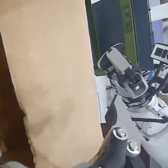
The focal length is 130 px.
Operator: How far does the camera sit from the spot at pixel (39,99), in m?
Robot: 0.127
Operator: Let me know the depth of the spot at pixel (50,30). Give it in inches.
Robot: 5.3
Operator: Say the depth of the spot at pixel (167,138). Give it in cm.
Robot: 39.7
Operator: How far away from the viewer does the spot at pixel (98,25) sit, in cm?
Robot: 134.1
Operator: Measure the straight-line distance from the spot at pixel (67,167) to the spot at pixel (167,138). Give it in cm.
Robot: 35.3
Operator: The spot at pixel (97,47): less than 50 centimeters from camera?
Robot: no
